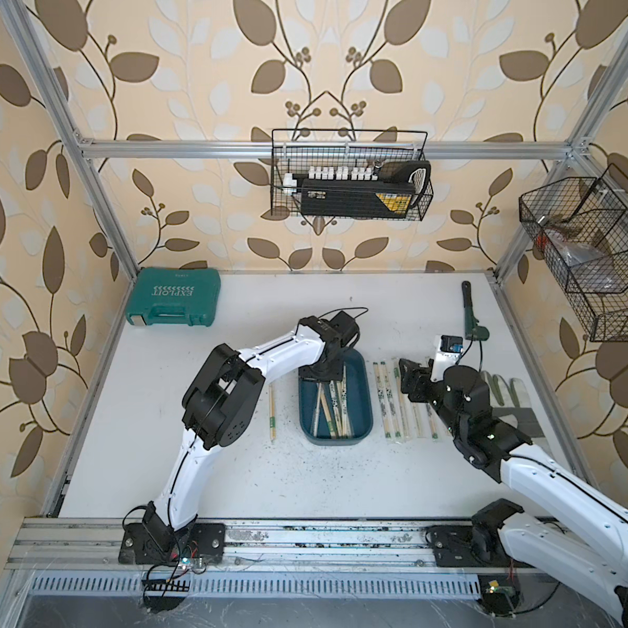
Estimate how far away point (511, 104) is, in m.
0.86
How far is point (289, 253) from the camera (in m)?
1.21
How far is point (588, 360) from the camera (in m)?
0.91
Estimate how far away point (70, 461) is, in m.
0.92
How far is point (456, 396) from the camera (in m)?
0.62
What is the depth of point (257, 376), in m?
0.55
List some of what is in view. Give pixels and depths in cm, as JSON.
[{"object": "green plastic tool case", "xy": [188, 296], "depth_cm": 111.0}, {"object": "black power supply box", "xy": [321, 198], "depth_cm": 85.1}, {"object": "plastic bag in basket", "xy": [573, 251], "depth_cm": 74.6}]
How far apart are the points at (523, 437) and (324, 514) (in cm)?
42.6
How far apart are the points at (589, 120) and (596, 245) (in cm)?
28.8
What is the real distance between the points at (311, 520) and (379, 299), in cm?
63.8
